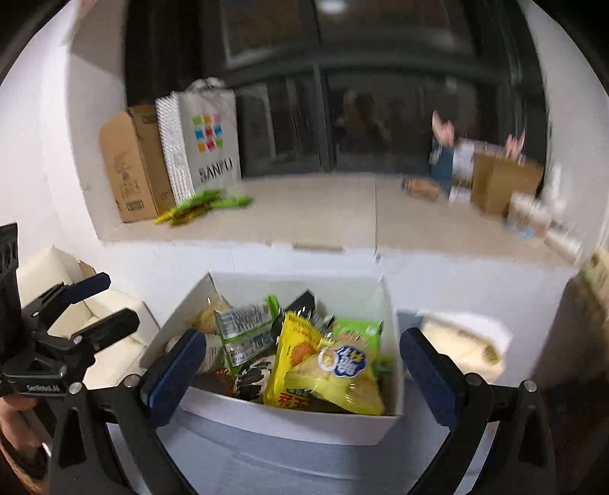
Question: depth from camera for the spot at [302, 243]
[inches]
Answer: about 15.9 in

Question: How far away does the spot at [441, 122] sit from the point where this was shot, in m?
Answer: about 0.603 m

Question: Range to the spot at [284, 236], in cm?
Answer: about 43.3 cm

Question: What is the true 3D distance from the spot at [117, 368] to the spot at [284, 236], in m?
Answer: about 0.811 m

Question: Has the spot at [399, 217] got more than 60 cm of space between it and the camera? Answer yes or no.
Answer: no

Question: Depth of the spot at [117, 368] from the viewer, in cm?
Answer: about 61.2 cm

